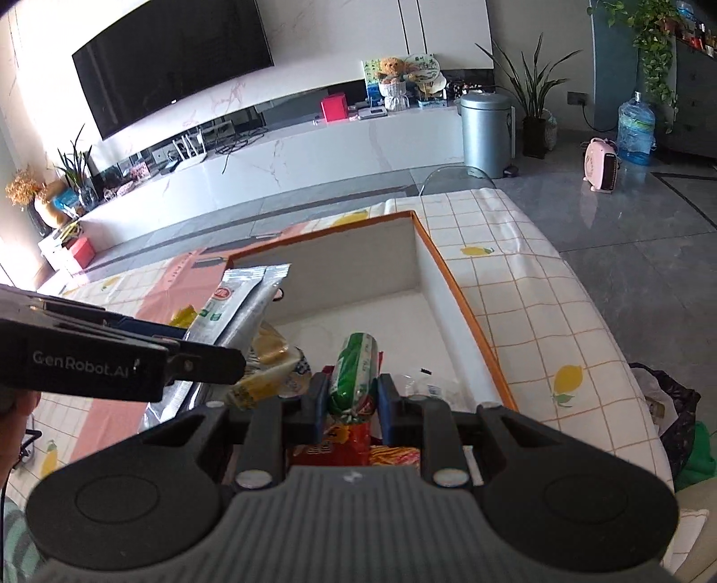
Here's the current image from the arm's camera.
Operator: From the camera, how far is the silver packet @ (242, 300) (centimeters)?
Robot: 20cm, roughly.
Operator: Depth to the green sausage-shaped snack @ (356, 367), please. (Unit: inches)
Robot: Estimated at 6in.
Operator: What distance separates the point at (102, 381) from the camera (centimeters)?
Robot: It's 9cm away.
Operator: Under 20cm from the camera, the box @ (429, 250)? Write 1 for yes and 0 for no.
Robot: 0
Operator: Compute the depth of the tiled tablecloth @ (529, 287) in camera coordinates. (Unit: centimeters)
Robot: I'd say 39cm.
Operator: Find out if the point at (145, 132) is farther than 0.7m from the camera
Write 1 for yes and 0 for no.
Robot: 1
